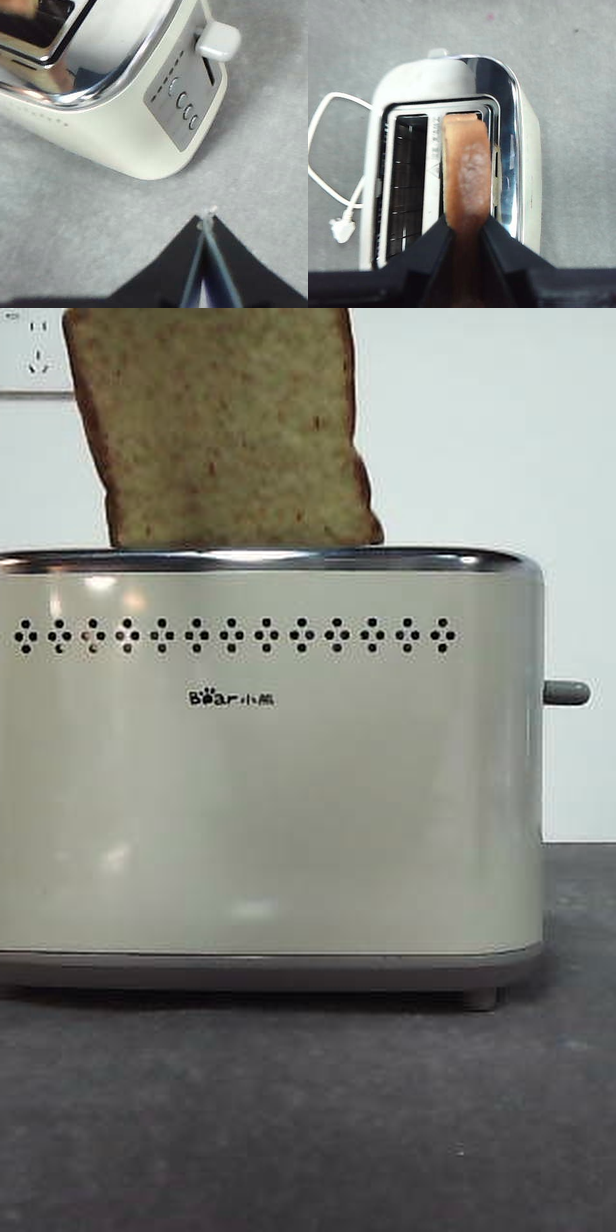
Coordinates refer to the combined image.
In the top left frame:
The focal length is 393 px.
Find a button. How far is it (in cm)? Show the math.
Location: (218, 42)
Edges: (211, 59), (226, 24)
Span in the image = sqrt((226 - 211)^2 + (59 - 24)^2) = 38 px
Physical span ≈ 2.7 cm
Distance = focal length * physical span / span in the image = 393 * 2.7 / 38 = 27.9 cm
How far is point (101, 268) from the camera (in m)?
0.378
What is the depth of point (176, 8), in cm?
25.0
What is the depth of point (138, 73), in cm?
24.2
